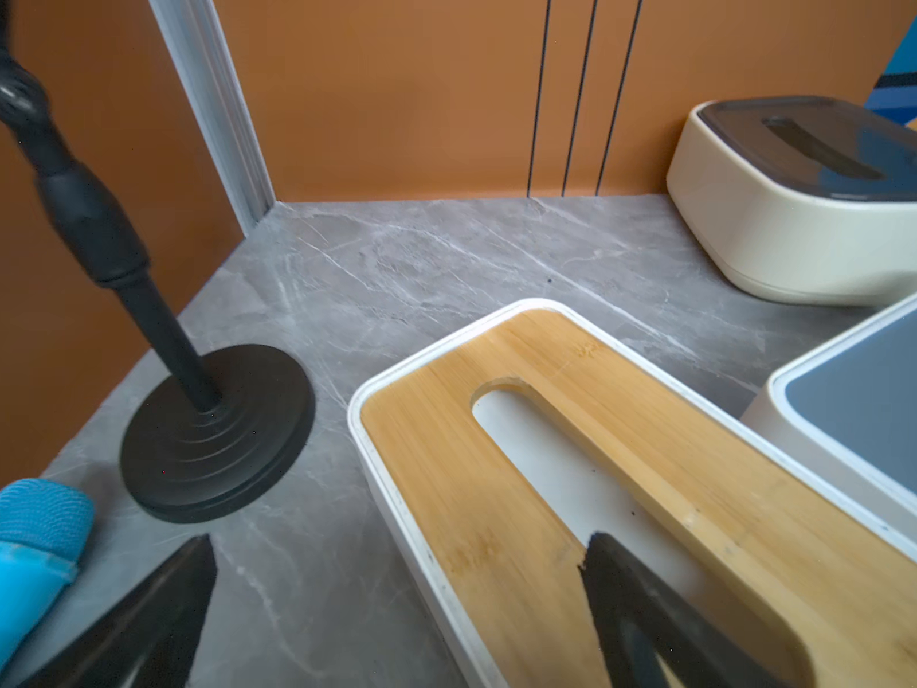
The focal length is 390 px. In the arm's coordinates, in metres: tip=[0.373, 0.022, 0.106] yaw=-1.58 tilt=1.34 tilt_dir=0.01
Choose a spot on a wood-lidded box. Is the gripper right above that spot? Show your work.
Wood-lidded box: at (430, 446)
Spot straight below the gripper: (422, 659)
Gap right in the image ≈ 0.009 m
Gap up in the image ≈ 0.052 m
Image right, in the arm's axes = (cos(yaw), sin(yaw)) = (cos(-1.58), sin(-1.58)) = (-0.009, -1.000)
Image up, in the arm's axes = (-sin(yaw), cos(yaw)) = (1.000, -0.009)
Move = gap right · image right + gap up · image up = 0.009 · (-0.009, -1.000) + 0.052 · (1.000, -0.009) = (0.052, -0.009) m
Goal = tip + move = (0.373, 0.022) + (0.052, -0.009) = (0.425, 0.013) m
Distance to move = √(0.052² + (-0.009)²) = 0.053 m
Lined up (within 0.02 m)? 0.053 ≥ 0.02, so no
